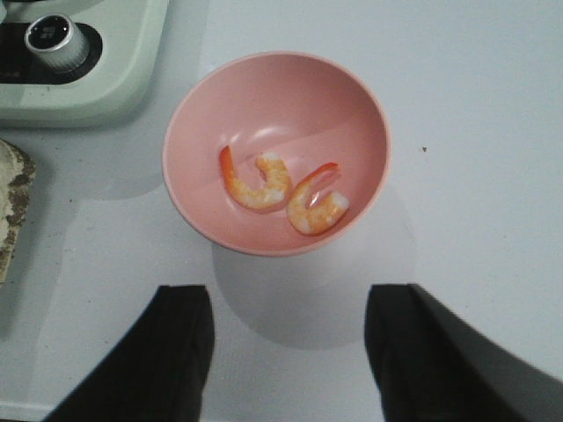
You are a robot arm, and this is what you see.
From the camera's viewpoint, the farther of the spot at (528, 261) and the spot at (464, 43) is the spot at (464, 43).
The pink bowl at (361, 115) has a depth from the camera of 27.9 cm.
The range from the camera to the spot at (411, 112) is 32.6 cm.
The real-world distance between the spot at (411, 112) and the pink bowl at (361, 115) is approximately 6.7 cm.
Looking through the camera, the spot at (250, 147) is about 31.5 cm away.
